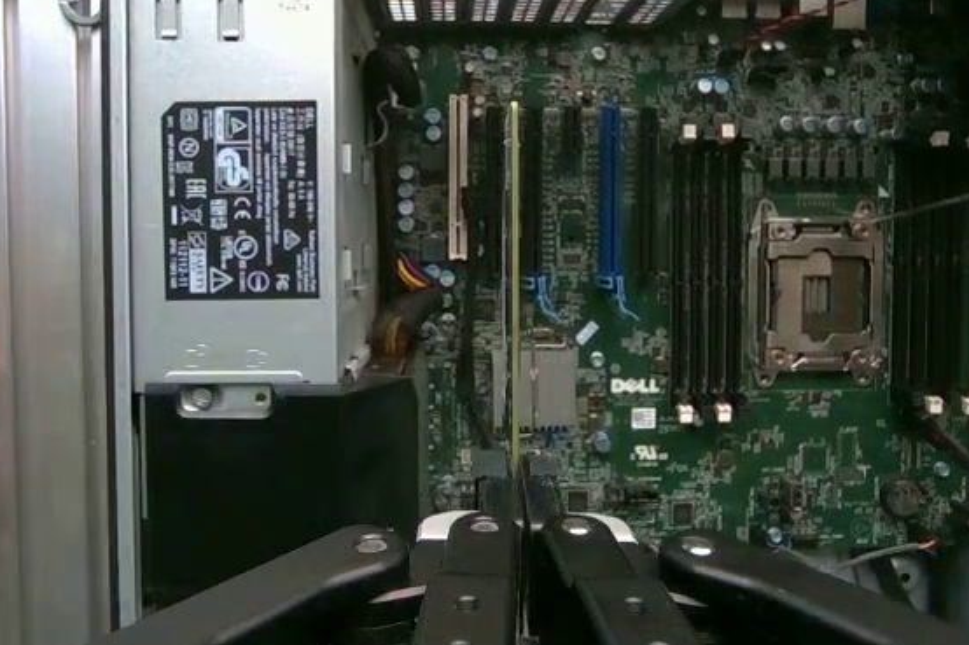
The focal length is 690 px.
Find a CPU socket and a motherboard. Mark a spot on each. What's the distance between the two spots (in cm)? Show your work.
CPU socket: at (814, 268), depth ≈ 37.5 cm
Motherboard: at (737, 273), depth ≈ 37.4 cm
Offset across the image ≈ 4.3 cm
Depth offset = 37.5 - 37.4 = 0.1 cm
Distance = sqrt(offset across the image^2 + depth offset^2) = sqrt(4.3^2 + 0.1^2) = 4.3 cm
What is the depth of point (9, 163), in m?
0.385
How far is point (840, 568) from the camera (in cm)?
38.7
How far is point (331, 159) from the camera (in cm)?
22.5
